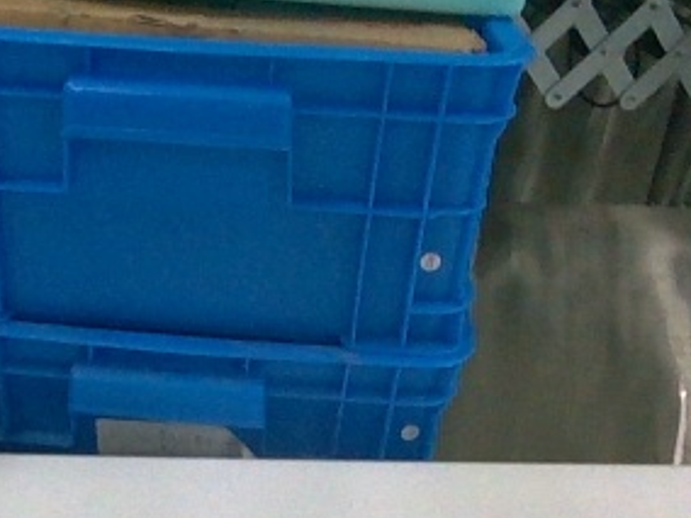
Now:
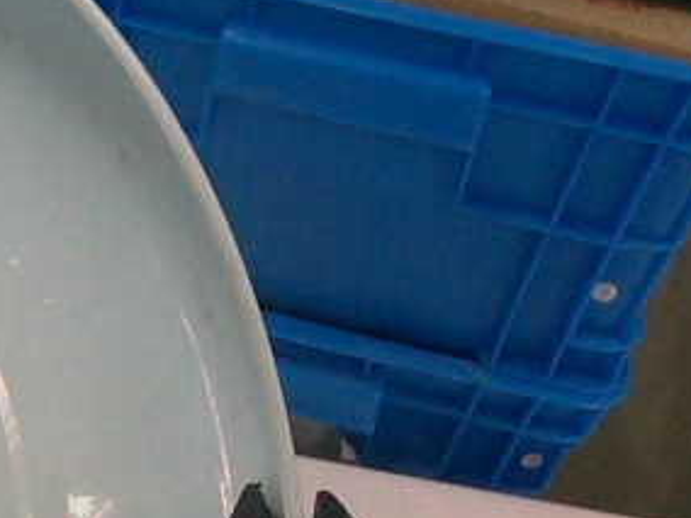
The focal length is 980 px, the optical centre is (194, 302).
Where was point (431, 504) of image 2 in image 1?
[323, 477]
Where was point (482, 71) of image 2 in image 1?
[282, 83]
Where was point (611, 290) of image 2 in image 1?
[436, 259]
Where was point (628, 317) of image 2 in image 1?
[457, 280]
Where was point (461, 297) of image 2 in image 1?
[313, 288]
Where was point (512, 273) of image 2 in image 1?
[349, 257]
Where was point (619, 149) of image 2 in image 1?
[407, 132]
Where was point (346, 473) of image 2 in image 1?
[244, 463]
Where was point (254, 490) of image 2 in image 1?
on the gripper
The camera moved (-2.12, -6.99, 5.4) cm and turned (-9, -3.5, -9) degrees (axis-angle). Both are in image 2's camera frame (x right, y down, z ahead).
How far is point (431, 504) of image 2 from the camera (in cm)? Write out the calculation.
In image 1: (323, 477)
Lens distortion: small
Without the rotation = (323, 477) rotated by (9, 3.5, 9) degrees = (365, 345)
Disparity in y = 345 - 504 = -159 px
Pixels from centre = 345 - 302 = 43 px
Depth = (focal length * move down - pixels from centre * move ahead) / disparity = (980 * (-6.99) - 43 * 5.4) / (-159) = (-6850.2 - 232.2) / (-159) = -7082.4 / (-159) = 44.5 cm
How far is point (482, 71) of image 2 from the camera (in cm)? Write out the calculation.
In image 1: (282, 83)
Lens distortion: small
Without the rotation = (282, 83) rotated by (9, 3.5, 9) degrees = (396, -65)
Disparity in y = -65 - 71 = -136 px
Pixels from centre = -65 - 302 = -367 px
Depth = (focal length * move down - pixels from centre * move ahead) / disparity = (980 * (-6.99) - (-367) * 5.4) / (-136) = (-6850.2 - (-1981.8)) / (-136) = -4868.4 / (-136) = 35.8 cm
